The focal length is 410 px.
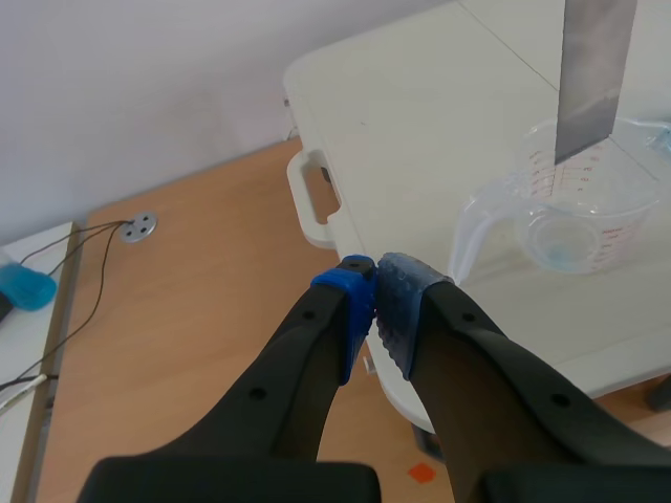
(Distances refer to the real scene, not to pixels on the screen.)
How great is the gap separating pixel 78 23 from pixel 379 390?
26.33 inches

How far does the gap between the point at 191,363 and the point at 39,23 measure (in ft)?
1.738

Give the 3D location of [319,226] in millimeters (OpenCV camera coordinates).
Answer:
(-19, -32, 399)

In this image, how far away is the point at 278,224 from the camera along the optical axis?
69.5 centimetres

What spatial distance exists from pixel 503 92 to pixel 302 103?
23.3 centimetres

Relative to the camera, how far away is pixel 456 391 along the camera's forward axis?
0.283 ft

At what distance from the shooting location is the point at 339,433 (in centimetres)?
48.6

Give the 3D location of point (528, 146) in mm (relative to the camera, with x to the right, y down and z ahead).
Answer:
(134, -80, 288)

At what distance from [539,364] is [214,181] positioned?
797mm

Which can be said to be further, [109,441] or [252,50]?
[252,50]

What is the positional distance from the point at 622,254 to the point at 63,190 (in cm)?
89.5

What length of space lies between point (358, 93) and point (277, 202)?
28.3 centimetres

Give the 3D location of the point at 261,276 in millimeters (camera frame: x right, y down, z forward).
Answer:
(-120, 26, 640)

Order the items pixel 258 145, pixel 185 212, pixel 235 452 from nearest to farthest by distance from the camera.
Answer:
pixel 235 452 → pixel 185 212 → pixel 258 145

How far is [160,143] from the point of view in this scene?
0.773 m

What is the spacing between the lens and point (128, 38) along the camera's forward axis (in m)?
0.627

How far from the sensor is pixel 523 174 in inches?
10.64

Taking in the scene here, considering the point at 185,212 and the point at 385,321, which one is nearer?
the point at 385,321

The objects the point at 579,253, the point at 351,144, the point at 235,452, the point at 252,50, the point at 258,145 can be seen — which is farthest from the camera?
the point at 258,145

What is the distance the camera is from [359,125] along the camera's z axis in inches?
18.22

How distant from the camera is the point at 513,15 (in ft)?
1.721

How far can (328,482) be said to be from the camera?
43 millimetres

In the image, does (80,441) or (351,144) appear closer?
(351,144)
